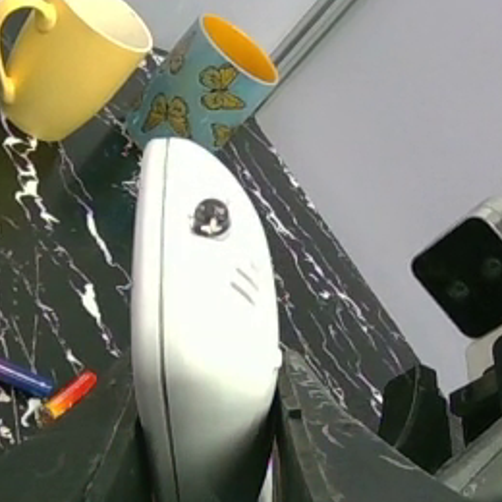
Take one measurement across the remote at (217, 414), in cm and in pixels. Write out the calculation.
Real size ≈ 1.9 cm
Opposite edges: (139, 417), (269, 413)
Size in pixels = sqrt((269 - 139)^2 + (417 - 413)^2) = 130 px
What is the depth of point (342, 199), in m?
0.879
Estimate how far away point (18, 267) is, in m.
0.454
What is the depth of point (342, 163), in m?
0.882
